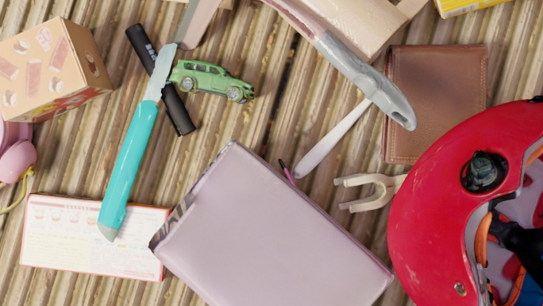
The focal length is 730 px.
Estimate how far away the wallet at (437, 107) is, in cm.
72.2
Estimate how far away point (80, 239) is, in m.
0.760
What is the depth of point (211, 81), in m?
0.741
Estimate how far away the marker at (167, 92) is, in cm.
78.1
